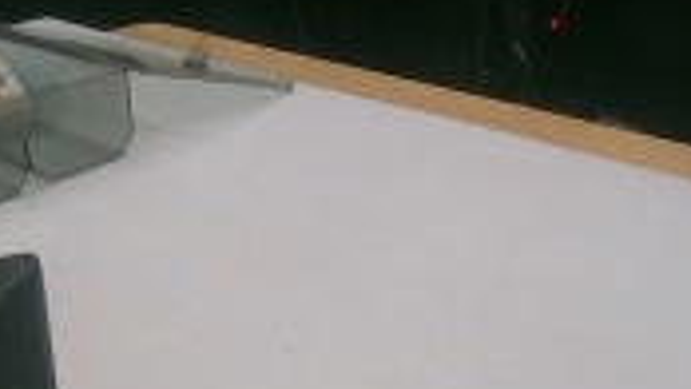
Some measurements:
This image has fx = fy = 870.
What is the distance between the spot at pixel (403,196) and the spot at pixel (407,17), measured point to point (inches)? 55.8 in
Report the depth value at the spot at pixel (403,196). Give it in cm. 40.6 cm
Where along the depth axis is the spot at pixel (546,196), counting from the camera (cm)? 40.6 cm
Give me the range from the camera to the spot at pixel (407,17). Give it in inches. 69.8 in
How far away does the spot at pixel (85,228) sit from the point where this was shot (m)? 0.378 m
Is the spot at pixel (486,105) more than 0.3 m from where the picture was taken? Yes
